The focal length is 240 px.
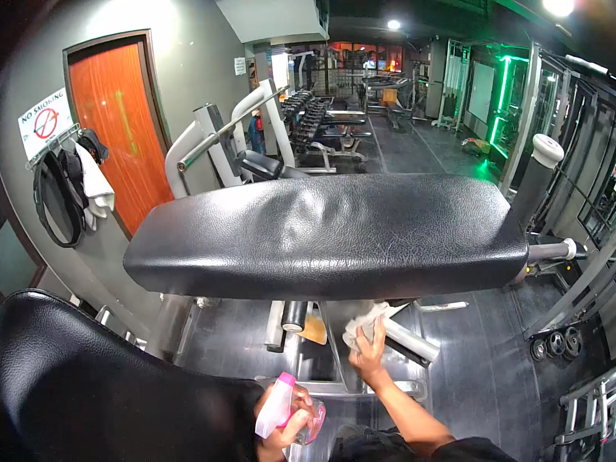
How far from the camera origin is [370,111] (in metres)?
4.993

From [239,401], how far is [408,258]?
274 mm

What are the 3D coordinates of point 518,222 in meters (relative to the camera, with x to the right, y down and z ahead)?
(0.242, -0.014, 0.192)

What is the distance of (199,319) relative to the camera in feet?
5.515

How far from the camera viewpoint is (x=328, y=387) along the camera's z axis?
101.6 cm

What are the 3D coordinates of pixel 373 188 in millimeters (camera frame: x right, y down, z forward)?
(76, -50, 268)

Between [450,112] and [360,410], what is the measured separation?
19.125ft

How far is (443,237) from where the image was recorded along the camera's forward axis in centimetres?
20.5

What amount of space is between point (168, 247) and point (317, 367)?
1482mm

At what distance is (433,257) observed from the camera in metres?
0.197

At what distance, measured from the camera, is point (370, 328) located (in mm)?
394

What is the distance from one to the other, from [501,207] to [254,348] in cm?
163.6

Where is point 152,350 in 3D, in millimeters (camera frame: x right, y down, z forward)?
(-218, 158, 242)

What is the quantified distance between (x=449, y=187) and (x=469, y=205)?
3.6cm

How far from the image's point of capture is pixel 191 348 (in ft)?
4.795

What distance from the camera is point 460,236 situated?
20.0 cm

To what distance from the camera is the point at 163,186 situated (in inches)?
56.18

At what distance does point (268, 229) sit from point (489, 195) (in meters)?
0.272
